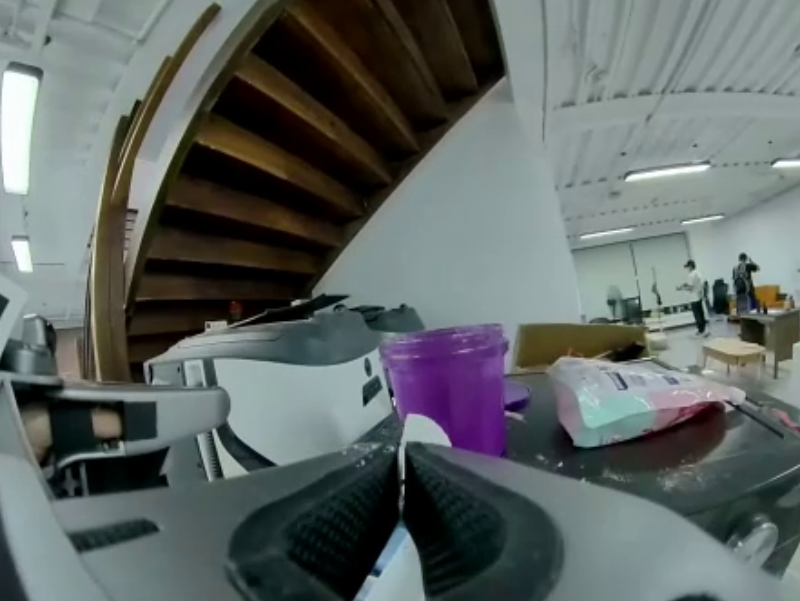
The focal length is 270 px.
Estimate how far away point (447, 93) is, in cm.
144.6
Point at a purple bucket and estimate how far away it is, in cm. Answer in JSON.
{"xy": [448, 371], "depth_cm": 29.2}
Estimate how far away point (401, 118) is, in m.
1.358
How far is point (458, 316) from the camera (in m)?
1.654
